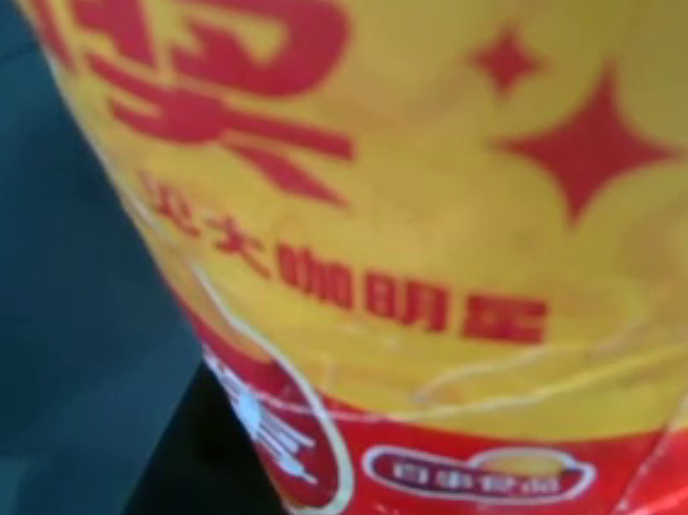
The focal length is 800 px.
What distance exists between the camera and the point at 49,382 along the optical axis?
279 millimetres

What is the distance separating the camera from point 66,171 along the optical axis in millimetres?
325

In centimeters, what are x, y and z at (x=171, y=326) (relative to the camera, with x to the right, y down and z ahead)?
(-6.2, 2.5, 29.0)

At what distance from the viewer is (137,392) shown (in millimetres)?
276

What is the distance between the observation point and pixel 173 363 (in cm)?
28.3

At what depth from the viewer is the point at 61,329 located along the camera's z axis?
29.0 centimetres

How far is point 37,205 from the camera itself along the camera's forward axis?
1.038 feet

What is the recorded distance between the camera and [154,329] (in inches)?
11.41

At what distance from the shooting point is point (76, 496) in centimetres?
25.9

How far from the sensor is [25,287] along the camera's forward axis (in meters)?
0.297
